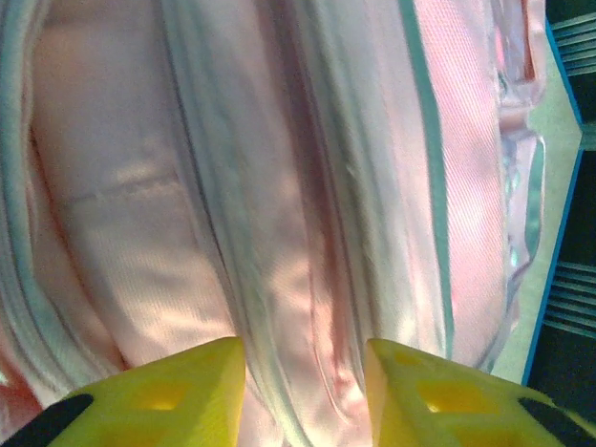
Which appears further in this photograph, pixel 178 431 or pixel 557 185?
pixel 557 185

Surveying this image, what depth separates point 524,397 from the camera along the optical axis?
6.3 centimetres

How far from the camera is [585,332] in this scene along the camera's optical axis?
1.999 ft

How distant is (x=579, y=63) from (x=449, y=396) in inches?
26.98

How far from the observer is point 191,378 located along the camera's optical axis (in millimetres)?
70

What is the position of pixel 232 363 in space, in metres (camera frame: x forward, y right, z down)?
(0.081, -0.014, 0.030)

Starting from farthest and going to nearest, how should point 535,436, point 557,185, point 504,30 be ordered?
point 557,185 > point 504,30 > point 535,436

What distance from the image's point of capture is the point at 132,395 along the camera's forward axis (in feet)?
0.22

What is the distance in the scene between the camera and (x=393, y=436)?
0.07 m

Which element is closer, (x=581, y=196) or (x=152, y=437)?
(x=152, y=437)

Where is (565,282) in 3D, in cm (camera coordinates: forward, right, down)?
(64.9, 47.3, 10.4)

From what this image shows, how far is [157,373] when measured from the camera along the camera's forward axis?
7.2cm

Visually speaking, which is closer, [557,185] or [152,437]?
[152,437]

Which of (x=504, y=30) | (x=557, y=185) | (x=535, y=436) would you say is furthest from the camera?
(x=557, y=185)

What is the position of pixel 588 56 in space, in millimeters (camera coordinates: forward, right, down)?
(537, 426, -244)

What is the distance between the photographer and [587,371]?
1.948ft

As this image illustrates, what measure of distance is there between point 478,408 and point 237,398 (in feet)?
0.17

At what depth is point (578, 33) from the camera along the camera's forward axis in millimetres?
509

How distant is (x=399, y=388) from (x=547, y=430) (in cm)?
2.2

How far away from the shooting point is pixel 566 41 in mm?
527

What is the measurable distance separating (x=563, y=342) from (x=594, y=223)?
0.22 metres

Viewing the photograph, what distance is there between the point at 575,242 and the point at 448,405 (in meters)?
0.75

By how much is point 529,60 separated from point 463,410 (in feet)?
0.97
